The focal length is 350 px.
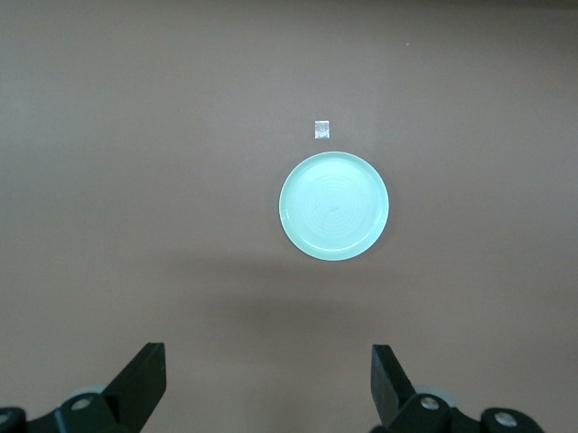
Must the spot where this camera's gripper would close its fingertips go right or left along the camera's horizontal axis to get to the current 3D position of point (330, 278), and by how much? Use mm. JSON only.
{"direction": "right", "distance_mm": 78}

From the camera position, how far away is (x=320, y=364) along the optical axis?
64.0 cm

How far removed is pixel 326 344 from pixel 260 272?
17.8cm

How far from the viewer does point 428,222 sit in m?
0.606

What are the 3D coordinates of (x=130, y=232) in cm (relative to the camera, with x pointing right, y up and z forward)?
(-28.9, -2.1, 62.4)

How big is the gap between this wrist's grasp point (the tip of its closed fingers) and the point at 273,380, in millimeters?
536

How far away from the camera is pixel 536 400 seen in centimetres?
63.4

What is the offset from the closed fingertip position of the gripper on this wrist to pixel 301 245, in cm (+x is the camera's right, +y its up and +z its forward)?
(2.7, 1.8, 44.8)

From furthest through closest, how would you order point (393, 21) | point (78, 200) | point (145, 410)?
point (78, 200) > point (393, 21) > point (145, 410)

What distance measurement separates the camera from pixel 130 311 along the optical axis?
25.20 inches

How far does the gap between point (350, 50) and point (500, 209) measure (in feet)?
1.225

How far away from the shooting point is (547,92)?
576mm

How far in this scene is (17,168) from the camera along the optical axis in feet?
2.026

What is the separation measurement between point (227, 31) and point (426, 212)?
457 mm

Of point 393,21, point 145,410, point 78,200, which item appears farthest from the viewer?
point 78,200

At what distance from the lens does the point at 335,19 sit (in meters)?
0.574

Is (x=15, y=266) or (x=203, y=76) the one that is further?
(x=15, y=266)

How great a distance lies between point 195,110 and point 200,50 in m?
0.099

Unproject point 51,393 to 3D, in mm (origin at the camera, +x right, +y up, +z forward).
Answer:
(-458, -331, 662)

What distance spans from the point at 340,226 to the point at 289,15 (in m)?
0.363

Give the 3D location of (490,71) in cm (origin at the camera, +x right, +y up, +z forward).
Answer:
(33.0, 24.7, 57.5)

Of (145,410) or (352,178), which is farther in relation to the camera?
(352,178)

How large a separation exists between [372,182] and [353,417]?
0.436 meters

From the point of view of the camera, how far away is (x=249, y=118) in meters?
0.596

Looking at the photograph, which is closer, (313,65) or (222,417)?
(313,65)

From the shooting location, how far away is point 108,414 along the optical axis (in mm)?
104

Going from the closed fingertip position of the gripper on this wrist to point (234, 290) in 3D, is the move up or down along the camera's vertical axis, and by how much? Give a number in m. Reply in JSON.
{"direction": "down", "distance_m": 0.065}
